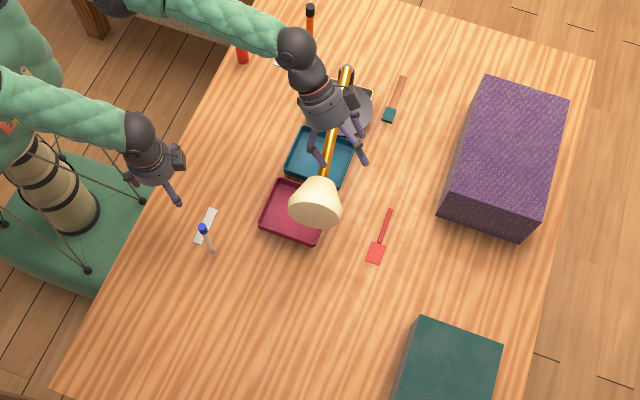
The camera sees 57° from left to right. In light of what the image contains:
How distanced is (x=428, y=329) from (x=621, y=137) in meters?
1.750

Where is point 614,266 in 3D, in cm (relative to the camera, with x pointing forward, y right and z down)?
(222.6, 111.0, 25.1)

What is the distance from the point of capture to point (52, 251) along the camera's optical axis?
1972 mm

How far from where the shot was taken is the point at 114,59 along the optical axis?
2.529 meters

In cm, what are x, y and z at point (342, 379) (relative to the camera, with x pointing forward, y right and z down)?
(120.8, 4.6, 36.7)

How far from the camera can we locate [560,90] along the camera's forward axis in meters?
1.512

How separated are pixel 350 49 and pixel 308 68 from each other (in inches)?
21.43

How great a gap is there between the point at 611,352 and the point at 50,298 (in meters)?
2.005

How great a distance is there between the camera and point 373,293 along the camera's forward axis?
4.208 feet

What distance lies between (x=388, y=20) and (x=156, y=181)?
32.13 inches

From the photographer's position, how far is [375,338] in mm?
1244

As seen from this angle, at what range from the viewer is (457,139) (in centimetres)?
144.4

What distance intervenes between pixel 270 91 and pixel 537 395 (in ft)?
4.578

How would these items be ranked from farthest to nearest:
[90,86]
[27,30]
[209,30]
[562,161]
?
[90,86], [562,161], [27,30], [209,30]

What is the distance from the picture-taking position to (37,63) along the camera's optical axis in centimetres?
130.2

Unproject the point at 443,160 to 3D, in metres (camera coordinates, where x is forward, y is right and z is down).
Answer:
(1.420, 0.297, -0.095)

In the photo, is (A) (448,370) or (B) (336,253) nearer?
(A) (448,370)

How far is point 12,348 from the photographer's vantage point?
2034mm

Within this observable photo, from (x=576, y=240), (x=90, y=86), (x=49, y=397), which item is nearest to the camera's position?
(x=49, y=397)

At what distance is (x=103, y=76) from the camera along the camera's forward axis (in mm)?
2492

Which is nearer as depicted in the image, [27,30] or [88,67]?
[27,30]

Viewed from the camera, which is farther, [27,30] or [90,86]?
[90,86]

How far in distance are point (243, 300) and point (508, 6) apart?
2.095 m
